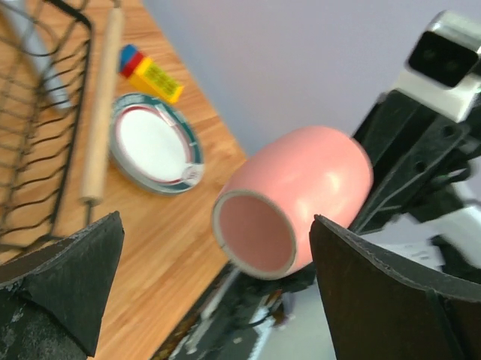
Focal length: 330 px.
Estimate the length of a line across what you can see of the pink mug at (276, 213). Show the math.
Real span: about 11.5 cm
Edge pixels: (230, 258), (353, 139)
Apparent span = sqrt((353 - 230)^2 + (258 - 139)^2) = 171 px
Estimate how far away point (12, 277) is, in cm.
7.7
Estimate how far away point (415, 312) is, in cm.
7.1
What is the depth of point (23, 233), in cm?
39.0
